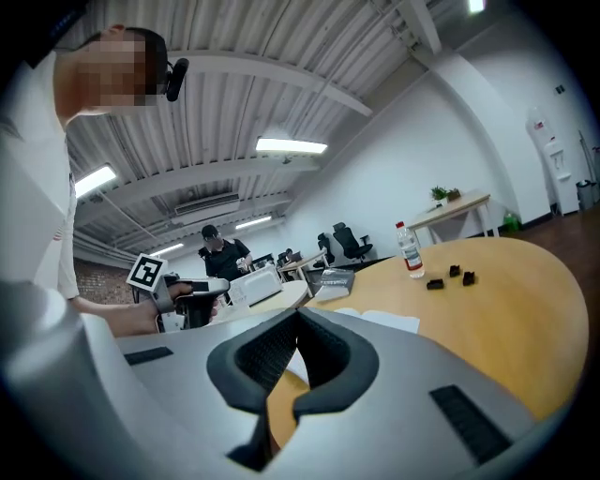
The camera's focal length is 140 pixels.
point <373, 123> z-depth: 199 cm.
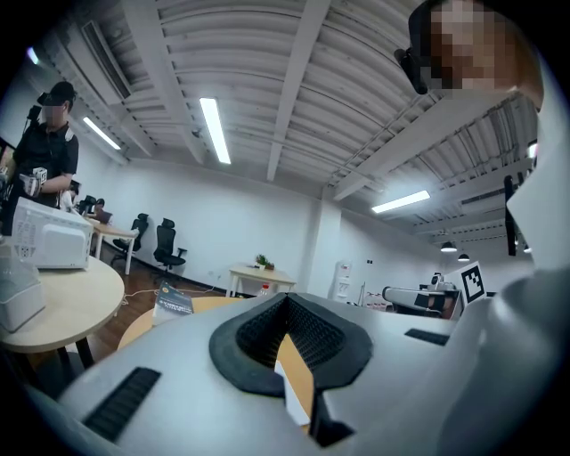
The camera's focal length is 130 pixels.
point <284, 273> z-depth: 256 cm.
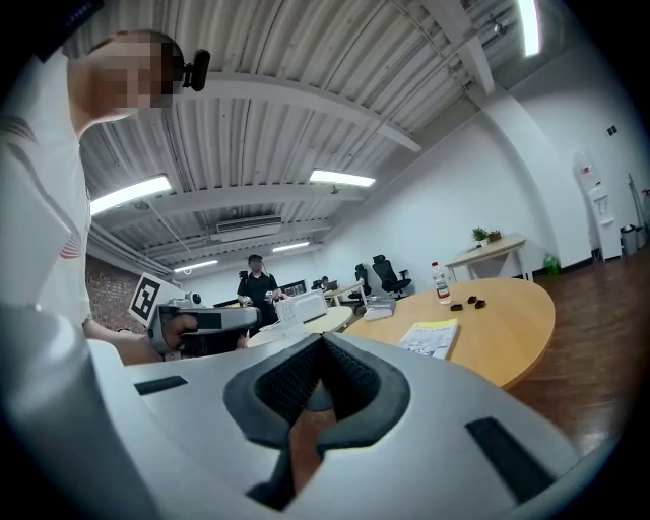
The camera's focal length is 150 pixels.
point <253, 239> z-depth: 389 cm.
